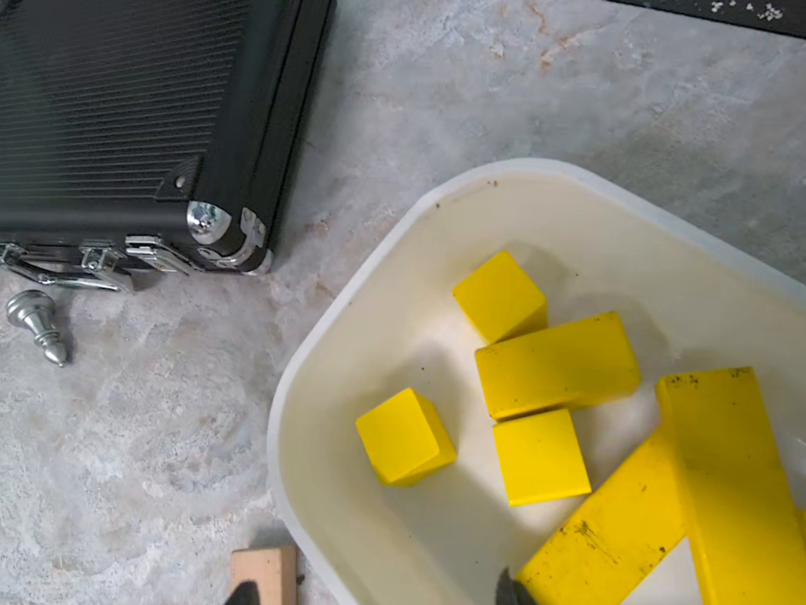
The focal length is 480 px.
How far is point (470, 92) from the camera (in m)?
0.28
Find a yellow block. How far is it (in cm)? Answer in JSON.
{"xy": [571, 366], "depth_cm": 18.9}
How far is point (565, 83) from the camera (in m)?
0.26
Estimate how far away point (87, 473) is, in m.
0.30
